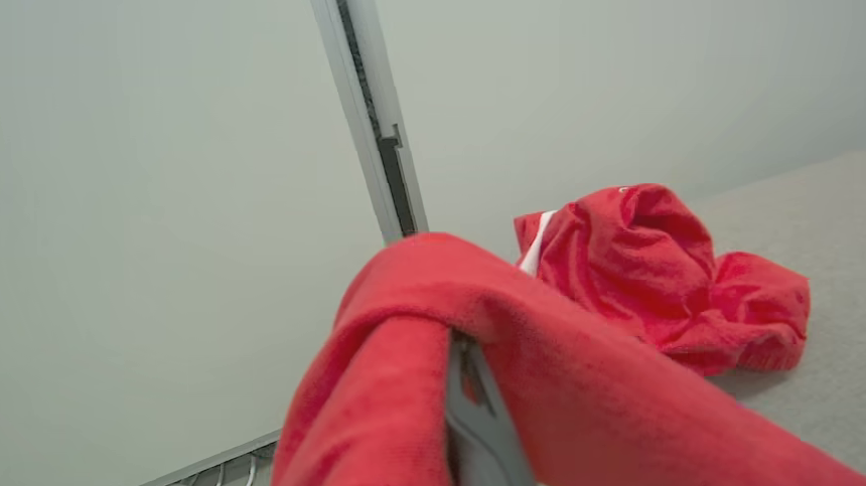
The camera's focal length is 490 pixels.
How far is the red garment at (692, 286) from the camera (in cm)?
28.3
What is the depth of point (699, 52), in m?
0.805
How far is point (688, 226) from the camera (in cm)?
29.5
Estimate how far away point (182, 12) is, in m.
0.575
